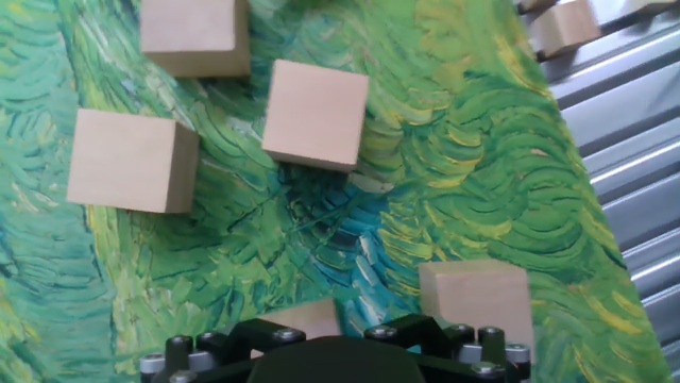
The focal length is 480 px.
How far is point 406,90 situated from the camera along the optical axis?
36.6 cm

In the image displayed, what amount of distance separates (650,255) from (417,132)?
0.665 ft

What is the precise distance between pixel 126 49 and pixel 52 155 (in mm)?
95

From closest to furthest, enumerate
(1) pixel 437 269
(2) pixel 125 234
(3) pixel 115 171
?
(3) pixel 115 171 < (1) pixel 437 269 < (2) pixel 125 234

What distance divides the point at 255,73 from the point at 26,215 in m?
0.195

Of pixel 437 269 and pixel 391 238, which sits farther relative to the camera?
pixel 391 238

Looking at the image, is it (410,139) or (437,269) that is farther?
(410,139)

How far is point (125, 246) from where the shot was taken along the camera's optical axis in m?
0.350

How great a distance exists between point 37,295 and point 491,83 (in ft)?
1.210

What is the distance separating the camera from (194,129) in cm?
35.7

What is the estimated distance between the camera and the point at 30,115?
35.2cm

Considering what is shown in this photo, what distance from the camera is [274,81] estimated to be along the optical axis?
303 mm

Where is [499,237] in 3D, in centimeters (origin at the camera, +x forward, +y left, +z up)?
(36.3, -11.8, -3.8)

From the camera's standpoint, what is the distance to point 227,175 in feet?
1.169

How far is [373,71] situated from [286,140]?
105 mm

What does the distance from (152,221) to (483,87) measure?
0.268m

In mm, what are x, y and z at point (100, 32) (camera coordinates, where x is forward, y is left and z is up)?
(358, 180, 115)

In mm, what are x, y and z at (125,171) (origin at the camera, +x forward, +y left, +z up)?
(295, 133, 9)

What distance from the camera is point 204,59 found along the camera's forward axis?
1.042 feet

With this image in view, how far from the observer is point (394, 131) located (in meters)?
0.364

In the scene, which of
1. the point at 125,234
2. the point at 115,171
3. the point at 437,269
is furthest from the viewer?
the point at 125,234

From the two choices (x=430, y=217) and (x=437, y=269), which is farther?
(x=430, y=217)

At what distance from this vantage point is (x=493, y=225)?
1.191ft
